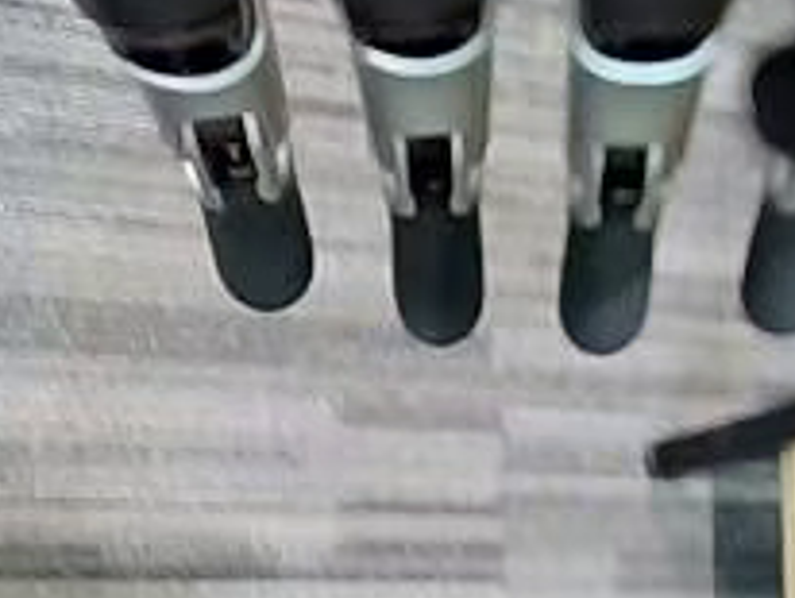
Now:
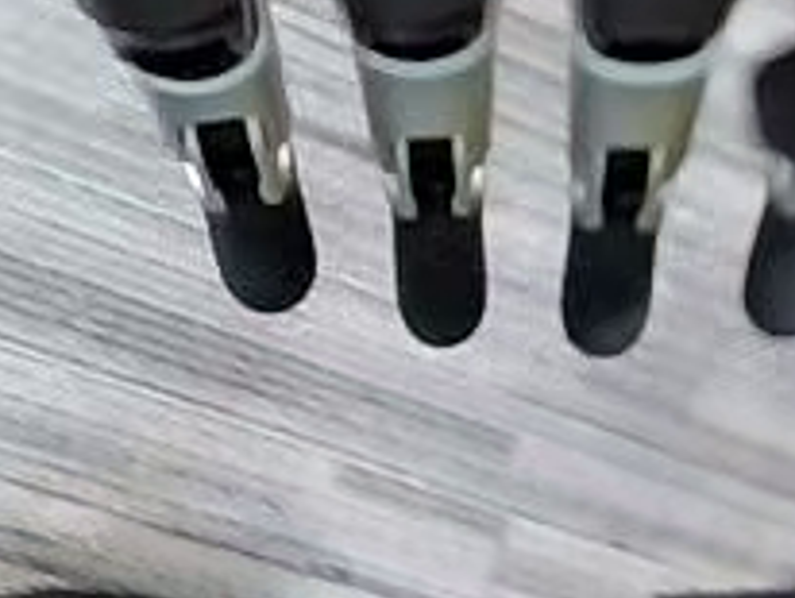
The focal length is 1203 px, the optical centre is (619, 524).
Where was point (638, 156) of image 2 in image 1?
on the gripper
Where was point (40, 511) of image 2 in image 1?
[75, 521]
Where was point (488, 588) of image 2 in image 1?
[503, 478]
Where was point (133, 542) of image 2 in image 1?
[167, 525]
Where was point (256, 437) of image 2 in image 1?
[251, 402]
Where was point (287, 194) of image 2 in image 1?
on the gripper
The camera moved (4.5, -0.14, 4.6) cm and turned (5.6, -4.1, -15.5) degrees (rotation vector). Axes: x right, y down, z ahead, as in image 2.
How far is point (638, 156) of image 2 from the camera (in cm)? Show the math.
Same point in image 1: it moves with the camera, so can't triangulate
Depth ≈ 13.8 cm
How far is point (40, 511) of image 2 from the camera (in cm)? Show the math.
Same point in image 1: (75, 521)
Lens distortion: small
Corrected for the turn = (75, 521) rotated by (-5.6, 4.1, 15.5) degrees = (180, 506)
Shift in x = 180 − 40 = 140 px
Pixels from centre = 180 − 619 = -439 px
Depth = (focal length × move right − pixels from centre × move ahead) / shift = (1203 × 4.5 − (-439) × 4.6) / 140 = (5413.5 − (-2019.4)) / 140 = 7432.9 / 140 = 53.1 cm
